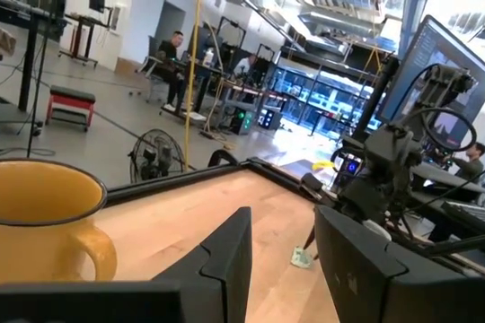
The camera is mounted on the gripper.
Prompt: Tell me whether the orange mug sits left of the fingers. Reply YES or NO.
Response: YES

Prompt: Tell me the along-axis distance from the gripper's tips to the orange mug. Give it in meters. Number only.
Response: 0.146

